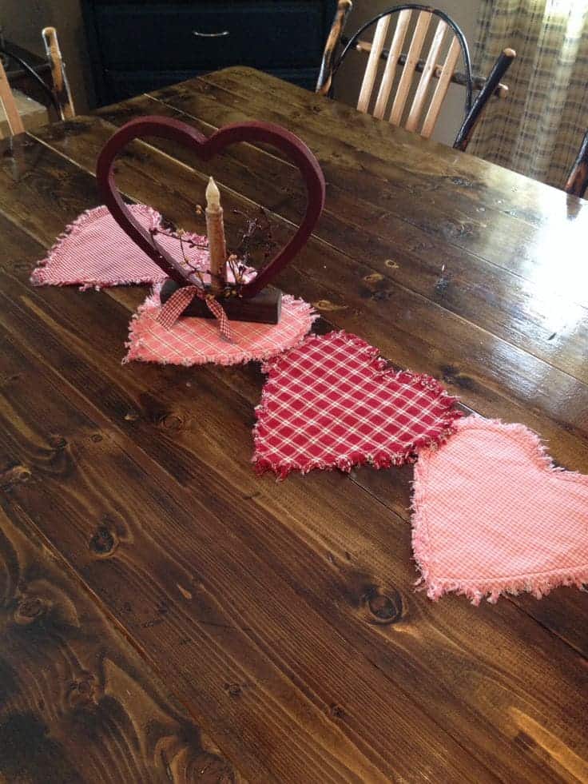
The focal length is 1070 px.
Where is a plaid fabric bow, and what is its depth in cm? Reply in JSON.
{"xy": [185, 300], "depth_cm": 115.1}
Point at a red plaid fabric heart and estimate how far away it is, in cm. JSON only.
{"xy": [344, 410], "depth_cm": 107.0}
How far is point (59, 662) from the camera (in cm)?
88.1
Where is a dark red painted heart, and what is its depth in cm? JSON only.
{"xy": [208, 153], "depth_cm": 109.0}
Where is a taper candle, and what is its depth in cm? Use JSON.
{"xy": [216, 236], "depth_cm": 110.3}
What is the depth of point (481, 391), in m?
1.097
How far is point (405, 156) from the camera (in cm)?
148.8
